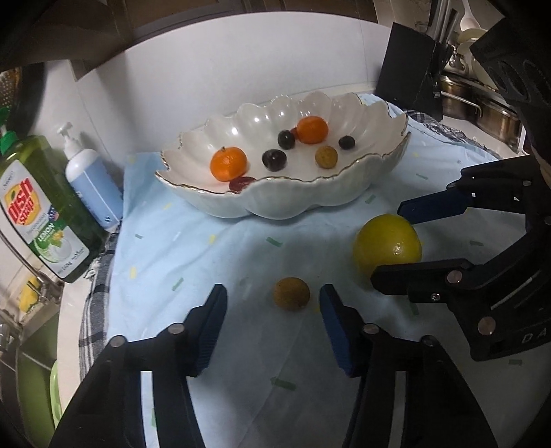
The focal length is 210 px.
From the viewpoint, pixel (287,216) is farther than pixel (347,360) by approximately 96 mm.
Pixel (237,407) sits 93 mm from the camera.
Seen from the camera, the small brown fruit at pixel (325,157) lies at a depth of 215 mm.
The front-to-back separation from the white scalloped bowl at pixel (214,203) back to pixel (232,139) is 153 mm.
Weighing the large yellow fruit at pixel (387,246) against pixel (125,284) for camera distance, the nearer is the large yellow fruit at pixel (387,246).
